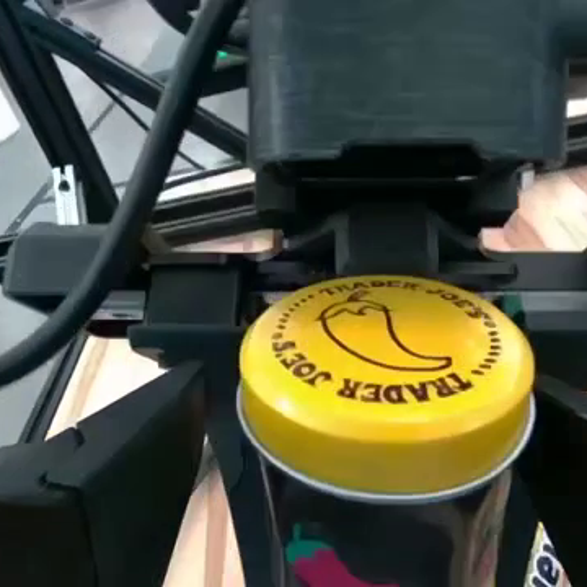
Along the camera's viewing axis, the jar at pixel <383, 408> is 7.3 centimeters out.
